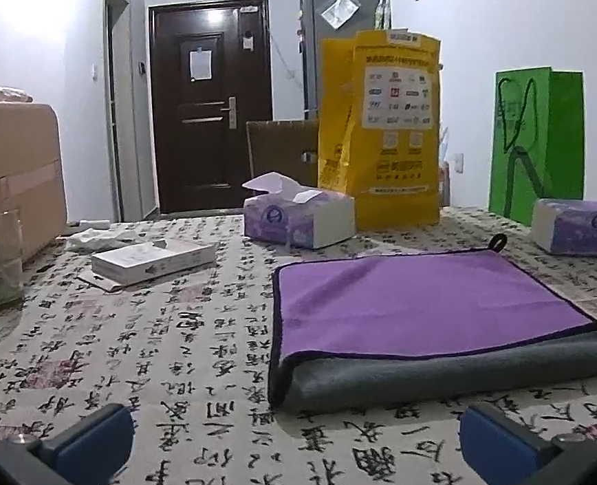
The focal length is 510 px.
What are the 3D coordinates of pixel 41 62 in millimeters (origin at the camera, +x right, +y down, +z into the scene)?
(-1500, -1086, 2628)

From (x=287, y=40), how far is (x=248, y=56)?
1.354 feet

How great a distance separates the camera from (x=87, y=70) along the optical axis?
3.088m

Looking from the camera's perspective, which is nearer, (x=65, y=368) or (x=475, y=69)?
(x=65, y=368)

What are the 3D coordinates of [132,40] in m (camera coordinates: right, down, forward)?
(-1.498, -1.854, 4.262)

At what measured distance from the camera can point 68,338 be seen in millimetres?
423

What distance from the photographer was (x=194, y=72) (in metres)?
4.798

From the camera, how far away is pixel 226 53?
4781 mm

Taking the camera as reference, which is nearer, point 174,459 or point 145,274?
point 174,459

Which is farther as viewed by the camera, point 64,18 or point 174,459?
point 64,18

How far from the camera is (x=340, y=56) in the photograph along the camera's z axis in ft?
2.497

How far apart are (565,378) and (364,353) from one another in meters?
0.151

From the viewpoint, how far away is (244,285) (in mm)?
552

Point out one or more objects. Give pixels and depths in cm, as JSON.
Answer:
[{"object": "grey underside", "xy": [463, 375], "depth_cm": 31.6}, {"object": "green bag", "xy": [538, 140], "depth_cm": 77.1}, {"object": "yellow bag", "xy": [384, 133], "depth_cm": 74.0}, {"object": "patterned tablecloth", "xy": [198, 360], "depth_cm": 38.1}]

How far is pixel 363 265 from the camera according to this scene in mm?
568

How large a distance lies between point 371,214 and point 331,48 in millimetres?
269

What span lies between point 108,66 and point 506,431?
4.182 metres

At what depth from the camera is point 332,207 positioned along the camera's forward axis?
700 millimetres
